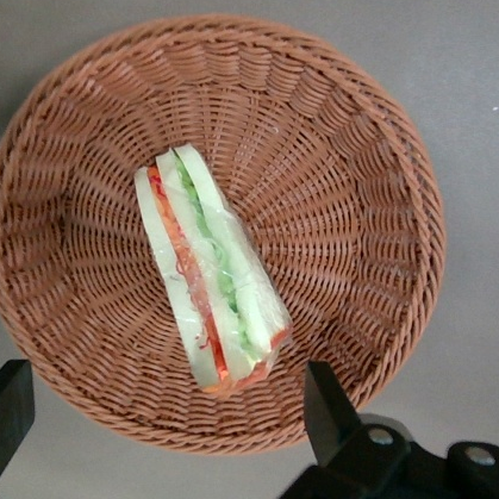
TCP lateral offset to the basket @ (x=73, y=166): left: 8.2 cm
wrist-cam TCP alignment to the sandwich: right: 1.3 cm / up: 0.9 cm
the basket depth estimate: 32.7 cm
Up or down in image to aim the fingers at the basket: up
